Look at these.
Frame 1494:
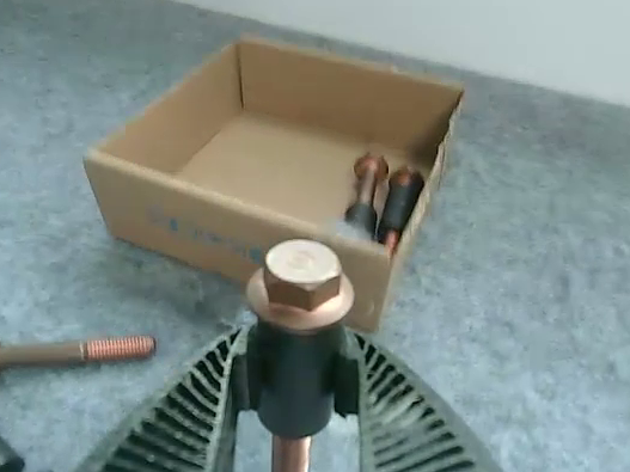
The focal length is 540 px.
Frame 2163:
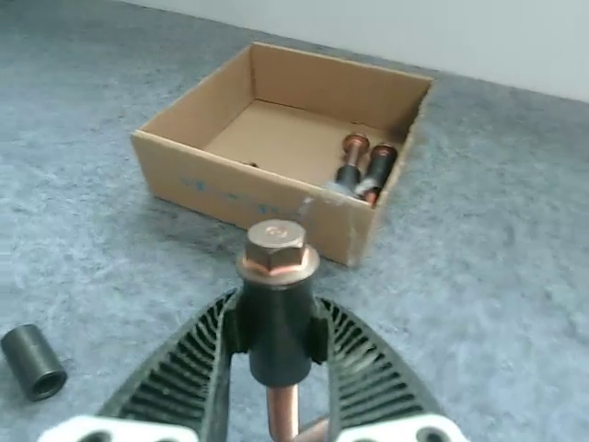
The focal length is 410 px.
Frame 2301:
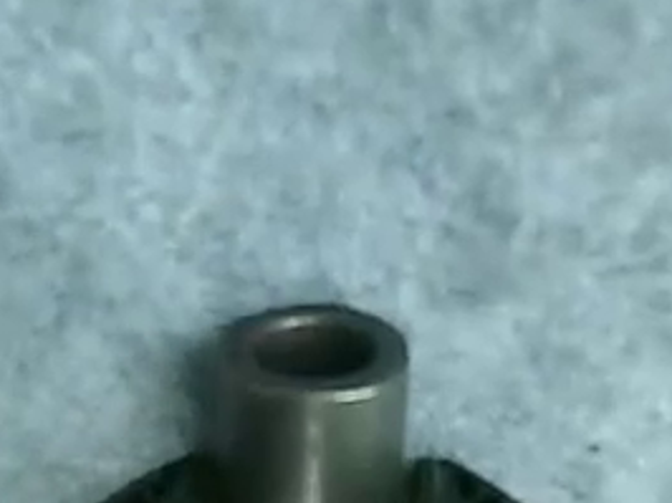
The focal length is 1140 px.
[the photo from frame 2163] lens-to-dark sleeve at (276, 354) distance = 10.9 cm
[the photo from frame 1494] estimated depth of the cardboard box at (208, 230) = 24.7 cm
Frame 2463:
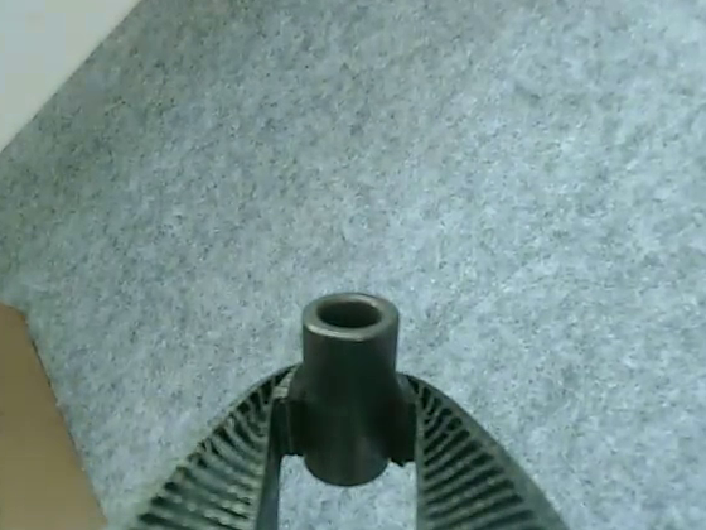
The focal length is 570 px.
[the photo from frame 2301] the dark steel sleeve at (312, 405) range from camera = 9.7 cm
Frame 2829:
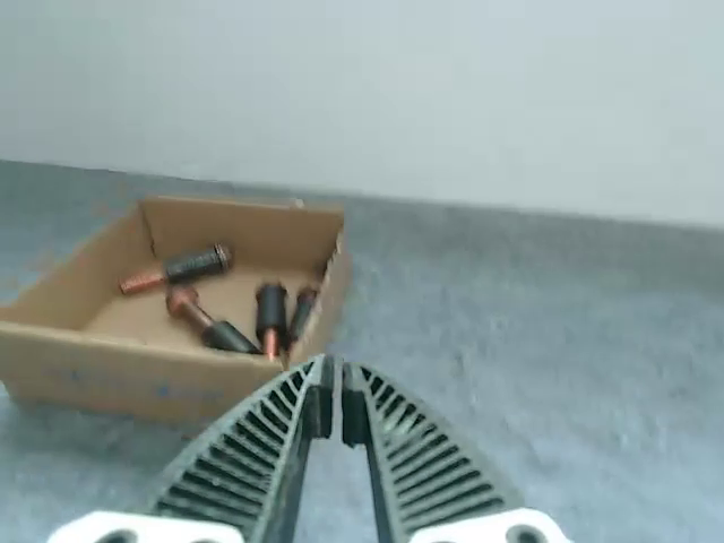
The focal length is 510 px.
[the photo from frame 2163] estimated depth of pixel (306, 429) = 17.9 cm
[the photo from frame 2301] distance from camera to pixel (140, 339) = 11.0 cm
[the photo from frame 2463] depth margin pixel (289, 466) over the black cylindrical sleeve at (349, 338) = 10.9 cm
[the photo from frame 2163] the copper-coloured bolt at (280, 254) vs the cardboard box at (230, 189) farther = the cardboard box
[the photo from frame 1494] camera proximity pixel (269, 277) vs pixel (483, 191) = pixel (269, 277)
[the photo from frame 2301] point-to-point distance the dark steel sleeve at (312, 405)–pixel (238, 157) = 2.3 cm
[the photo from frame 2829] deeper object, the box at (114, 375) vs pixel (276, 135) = pixel (276, 135)
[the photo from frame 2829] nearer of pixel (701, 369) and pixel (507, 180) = pixel (701, 369)
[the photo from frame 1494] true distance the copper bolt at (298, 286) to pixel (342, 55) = 38.8 cm
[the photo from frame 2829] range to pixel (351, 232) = 41.6 cm
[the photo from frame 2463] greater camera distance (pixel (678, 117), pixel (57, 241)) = pixel (57, 241)
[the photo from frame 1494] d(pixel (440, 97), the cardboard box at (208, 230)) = 16.2 cm
